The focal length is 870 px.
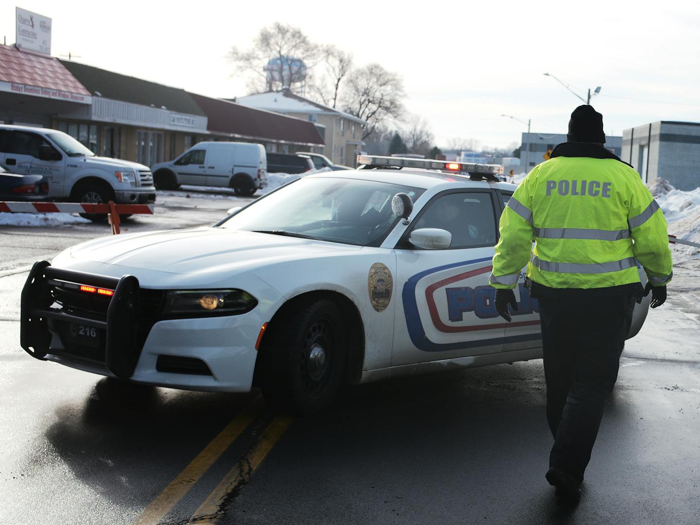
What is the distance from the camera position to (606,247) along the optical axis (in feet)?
13.6

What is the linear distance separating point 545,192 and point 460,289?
1743 mm

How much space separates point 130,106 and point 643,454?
32.0m

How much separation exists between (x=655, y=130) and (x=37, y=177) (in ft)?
118

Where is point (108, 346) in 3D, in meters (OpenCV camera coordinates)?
(-1.28, 0.44, 4.64)

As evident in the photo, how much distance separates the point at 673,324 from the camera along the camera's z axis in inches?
384

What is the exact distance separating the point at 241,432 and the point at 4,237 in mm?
11038

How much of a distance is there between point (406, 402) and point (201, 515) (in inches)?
91.3

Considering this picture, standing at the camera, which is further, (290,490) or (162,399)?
(162,399)

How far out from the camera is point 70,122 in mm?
32344

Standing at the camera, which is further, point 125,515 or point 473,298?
point 473,298

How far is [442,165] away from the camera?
278 inches

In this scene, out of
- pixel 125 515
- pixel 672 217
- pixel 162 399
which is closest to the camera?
pixel 125 515

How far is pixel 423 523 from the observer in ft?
12.4

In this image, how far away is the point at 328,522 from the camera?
3.72m

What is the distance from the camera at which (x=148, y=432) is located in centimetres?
484

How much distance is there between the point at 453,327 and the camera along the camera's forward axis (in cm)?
580

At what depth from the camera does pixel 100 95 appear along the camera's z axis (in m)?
31.9

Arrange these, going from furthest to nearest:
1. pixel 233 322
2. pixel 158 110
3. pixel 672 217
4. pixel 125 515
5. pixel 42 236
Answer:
1. pixel 158 110
2. pixel 672 217
3. pixel 42 236
4. pixel 233 322
5. pixel 125 515

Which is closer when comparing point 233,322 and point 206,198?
point 233,322

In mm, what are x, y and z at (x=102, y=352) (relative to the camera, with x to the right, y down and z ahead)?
(-1375, 500, 4855)

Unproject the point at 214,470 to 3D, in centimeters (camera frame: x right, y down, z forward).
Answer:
(-67, 102, 427)

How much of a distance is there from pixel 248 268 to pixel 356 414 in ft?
4.08
